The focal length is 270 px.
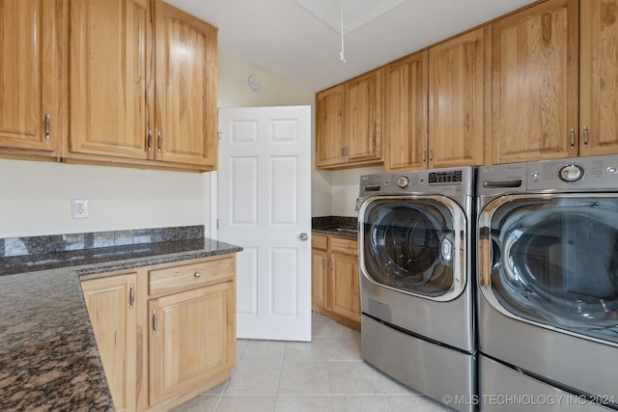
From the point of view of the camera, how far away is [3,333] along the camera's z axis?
1.85 ft

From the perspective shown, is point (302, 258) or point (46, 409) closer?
point (46, 409)

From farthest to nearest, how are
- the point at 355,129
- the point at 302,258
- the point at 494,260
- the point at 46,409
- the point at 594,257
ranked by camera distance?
the point at 355,129 → the point at 302,258 → the point at 494,260 → the point at 594,257 → the point at 46,409

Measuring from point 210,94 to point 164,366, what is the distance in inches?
66.8

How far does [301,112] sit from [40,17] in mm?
1574

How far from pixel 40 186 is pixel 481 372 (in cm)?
263

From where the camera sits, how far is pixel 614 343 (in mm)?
1073

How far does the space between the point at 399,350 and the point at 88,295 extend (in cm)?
176

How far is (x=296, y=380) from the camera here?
1.79 meters

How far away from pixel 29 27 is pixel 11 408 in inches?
65.7

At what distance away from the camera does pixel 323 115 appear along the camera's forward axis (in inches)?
119

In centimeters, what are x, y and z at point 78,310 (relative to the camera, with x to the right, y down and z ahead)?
(-60, 27, 70)

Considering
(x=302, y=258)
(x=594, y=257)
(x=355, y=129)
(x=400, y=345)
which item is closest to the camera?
(x=594, y=257)

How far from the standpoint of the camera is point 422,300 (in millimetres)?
1629

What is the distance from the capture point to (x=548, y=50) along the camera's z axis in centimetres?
161

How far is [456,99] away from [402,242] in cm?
117

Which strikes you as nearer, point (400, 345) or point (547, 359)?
point (547, 359)

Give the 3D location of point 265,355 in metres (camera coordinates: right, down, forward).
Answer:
(-0.34, 1.16, 2.08)

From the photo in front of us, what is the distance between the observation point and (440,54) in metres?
2.08

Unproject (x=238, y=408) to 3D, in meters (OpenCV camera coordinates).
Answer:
(-0.41, 1.17, 1.55)

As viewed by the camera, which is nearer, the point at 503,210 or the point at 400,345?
the point at 503,210

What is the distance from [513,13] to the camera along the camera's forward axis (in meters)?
1.74

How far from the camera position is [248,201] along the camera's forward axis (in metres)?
2.28
